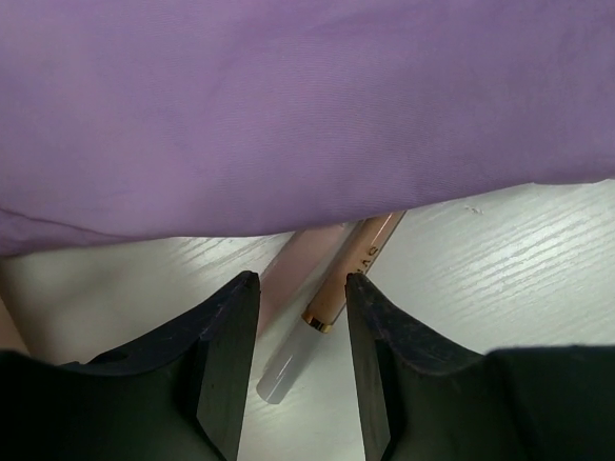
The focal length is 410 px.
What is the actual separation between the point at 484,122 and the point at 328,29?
0.061 metres

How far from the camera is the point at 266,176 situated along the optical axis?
0.145m

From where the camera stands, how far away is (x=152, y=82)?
5.84 inches

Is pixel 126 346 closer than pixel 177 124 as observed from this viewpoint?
Yes

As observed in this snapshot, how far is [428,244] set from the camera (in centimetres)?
16.8

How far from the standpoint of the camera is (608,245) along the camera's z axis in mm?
162

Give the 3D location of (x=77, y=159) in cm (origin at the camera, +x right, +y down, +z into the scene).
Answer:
(-8.3, -2.6, 15.0)

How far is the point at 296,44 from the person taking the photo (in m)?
0.141

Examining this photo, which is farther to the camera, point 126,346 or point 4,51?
point 4,51

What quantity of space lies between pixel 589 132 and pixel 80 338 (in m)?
0.211

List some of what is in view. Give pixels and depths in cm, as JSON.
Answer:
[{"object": "pale pink stick", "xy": [310, 259], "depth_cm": 16.9}, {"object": "slim tan cosmetic tube", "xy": [359, 257], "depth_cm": 16.6}]

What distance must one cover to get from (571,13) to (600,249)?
9.2 cm

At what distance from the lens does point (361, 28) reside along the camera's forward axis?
0.138 m

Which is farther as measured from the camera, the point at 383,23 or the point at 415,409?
the point at 383,23

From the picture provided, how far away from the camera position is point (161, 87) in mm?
148

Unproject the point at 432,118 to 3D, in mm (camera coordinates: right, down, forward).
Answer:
(40, -36, 132)

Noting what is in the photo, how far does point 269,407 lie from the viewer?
0.185 metres
